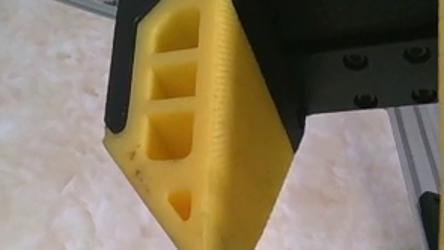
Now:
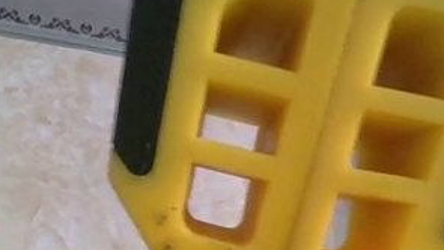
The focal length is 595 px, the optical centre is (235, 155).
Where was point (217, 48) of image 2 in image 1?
moved
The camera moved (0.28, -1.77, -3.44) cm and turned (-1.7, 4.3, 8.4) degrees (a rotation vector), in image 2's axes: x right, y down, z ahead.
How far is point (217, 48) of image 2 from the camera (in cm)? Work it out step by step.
In image 1: it moved, so can't triangulate
Estimated depth ≈ 7.5 cm
